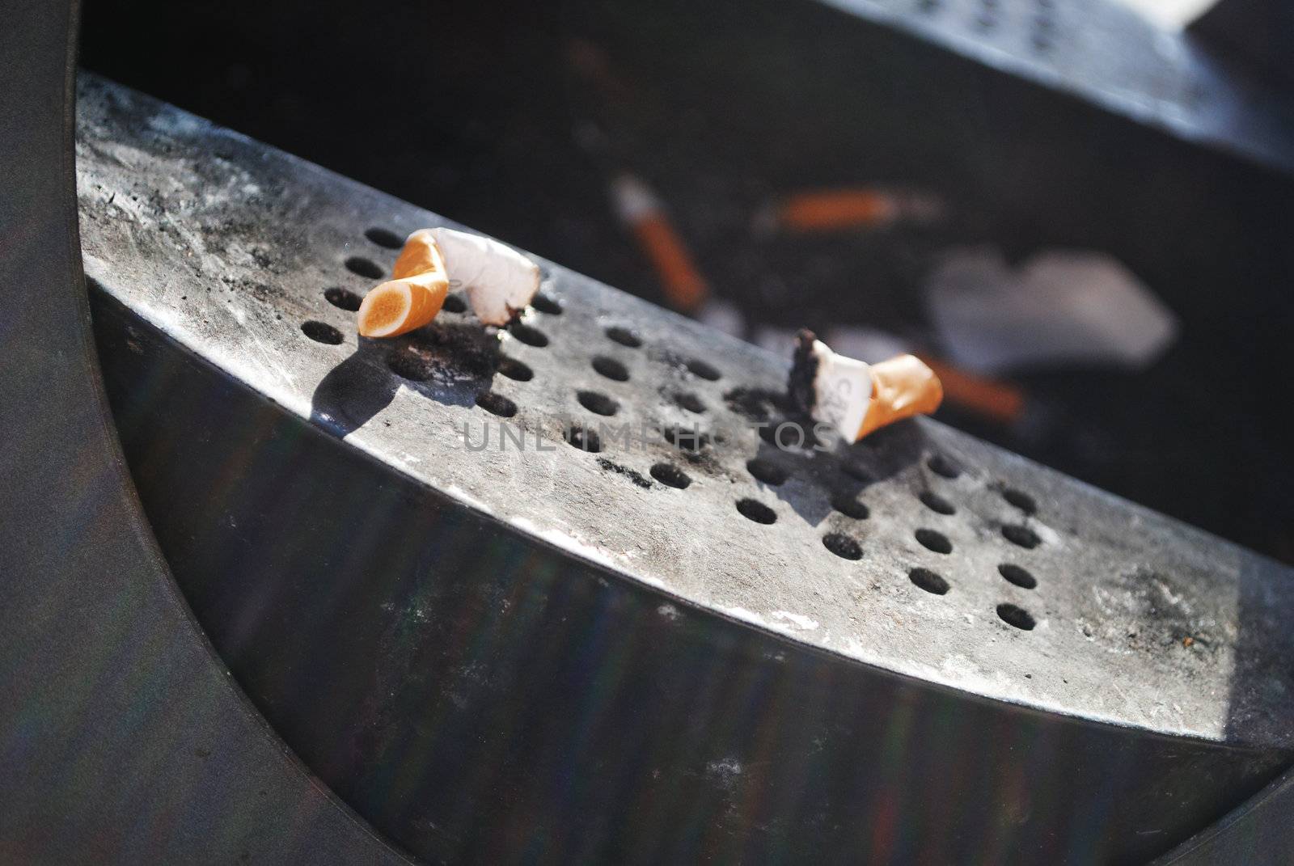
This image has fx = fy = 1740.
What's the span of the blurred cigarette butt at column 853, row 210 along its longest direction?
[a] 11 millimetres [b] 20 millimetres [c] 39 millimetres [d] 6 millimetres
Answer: c
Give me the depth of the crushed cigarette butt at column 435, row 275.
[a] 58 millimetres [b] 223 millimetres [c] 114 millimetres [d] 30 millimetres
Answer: b
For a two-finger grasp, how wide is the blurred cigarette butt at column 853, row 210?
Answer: 9 millimetres
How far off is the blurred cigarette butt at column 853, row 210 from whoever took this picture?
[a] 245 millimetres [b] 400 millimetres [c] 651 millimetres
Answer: b
